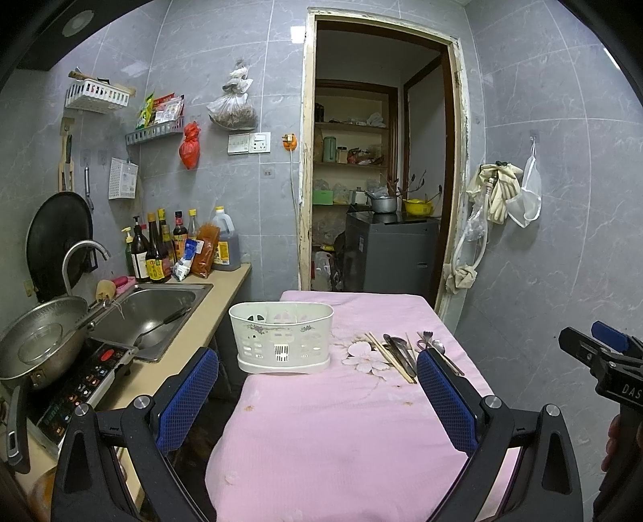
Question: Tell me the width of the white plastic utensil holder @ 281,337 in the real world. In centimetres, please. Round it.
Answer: I'd say 18 centimetres.

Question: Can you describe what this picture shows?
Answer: It shows a small grey-tiled kitchen with a sink and bottles on the left, a cloth-covered table holding a basket and utensils, and a doorway leading to another room, with black grippers in the foreground.

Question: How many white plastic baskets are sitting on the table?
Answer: One

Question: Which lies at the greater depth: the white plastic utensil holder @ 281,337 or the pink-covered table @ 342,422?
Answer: The white plastic utensil holder, by depth.

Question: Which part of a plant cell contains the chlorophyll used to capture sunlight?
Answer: The chloroplast

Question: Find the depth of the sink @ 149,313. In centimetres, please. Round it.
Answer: The sink @ 149,313 sits about 76 centimetres away.

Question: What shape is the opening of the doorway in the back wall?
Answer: A tall rectangle

